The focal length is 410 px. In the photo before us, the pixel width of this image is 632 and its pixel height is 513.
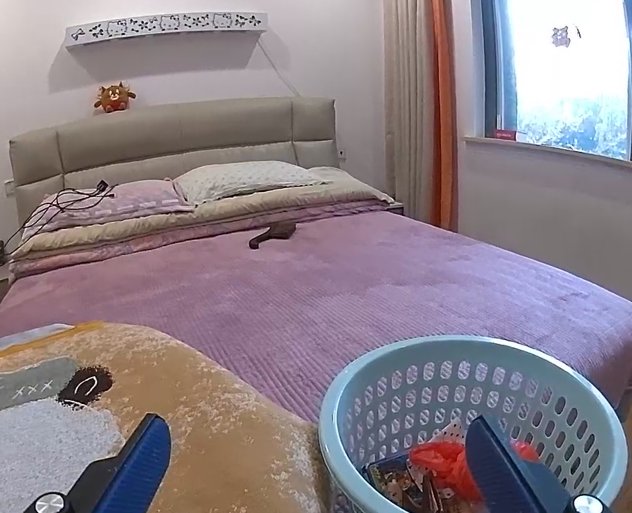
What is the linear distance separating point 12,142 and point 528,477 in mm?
2345

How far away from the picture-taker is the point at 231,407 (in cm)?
28.6

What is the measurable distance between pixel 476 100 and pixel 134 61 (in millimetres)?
1915

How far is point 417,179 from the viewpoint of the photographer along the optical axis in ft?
7.94

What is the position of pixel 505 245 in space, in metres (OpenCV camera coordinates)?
(1.008, -0.084, 2.019)

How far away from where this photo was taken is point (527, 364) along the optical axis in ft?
1.23

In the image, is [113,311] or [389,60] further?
[389,60]

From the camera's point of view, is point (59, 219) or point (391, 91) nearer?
point (59, 219)

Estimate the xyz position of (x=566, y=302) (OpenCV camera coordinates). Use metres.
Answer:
(0.649, 0.099, 0.908)

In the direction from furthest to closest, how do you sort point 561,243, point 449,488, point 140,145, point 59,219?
point 140,145
point 561,243
point 59,219
point 449,488

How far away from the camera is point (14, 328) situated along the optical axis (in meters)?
0.87

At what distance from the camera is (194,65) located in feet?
6.96

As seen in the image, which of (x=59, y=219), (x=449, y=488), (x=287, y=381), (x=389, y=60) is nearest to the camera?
(x=449, y=488)

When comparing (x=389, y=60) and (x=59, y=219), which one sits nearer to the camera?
(x=59, y=219)

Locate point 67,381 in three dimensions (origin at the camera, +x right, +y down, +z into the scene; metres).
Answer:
(-0.229, 0.106, 0.309)

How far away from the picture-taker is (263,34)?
224.1 cm

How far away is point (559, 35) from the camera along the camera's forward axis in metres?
1.55

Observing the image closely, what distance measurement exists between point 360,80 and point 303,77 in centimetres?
40.8

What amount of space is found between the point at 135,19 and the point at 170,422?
2306 mm

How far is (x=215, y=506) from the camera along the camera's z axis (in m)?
0.20

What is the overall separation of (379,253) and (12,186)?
79.06 inches

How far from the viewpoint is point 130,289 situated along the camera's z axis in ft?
3.57

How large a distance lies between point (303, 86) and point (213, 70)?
1.879 ft
